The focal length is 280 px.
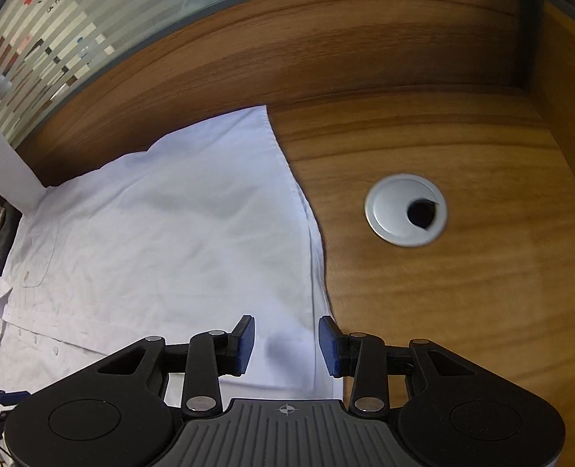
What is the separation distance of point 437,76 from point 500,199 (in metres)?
0.147

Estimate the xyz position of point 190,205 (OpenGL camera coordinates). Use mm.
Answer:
(-84, 25, -235)

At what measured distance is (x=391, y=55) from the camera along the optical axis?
0.212 metres

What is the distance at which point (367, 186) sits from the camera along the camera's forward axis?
194 millimetres

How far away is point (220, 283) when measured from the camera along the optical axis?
191 millimetres

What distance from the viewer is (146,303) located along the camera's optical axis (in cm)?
20.7

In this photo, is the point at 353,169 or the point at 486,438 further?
the point at 353,169

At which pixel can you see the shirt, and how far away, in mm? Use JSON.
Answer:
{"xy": [168, 223], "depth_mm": 237}

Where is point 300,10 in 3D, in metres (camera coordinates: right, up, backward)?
(0.012, 0.188, -0.184)

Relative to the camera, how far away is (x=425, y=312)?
0.144m

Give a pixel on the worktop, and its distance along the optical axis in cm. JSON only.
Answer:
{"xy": [423, 299], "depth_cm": 14.8}

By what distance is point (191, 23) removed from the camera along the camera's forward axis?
194 millimetres

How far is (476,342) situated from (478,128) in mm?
169

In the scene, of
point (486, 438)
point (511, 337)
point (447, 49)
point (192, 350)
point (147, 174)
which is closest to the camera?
point (486, 438)

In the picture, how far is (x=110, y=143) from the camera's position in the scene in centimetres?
32.1

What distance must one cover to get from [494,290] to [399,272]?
0.063 meters

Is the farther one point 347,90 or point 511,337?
point 347,90

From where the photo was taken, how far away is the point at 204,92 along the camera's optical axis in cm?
26.2

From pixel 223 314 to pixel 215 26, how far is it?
24.0cm
